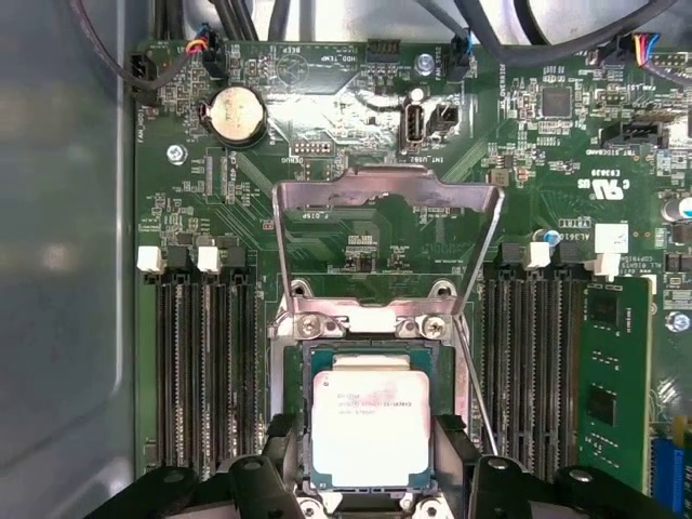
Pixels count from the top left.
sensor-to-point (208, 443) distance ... 6.4 inches.
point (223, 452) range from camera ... 6.4 inches.
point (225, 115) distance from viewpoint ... 6.2 inches.
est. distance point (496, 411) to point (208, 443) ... 4.4 inches.
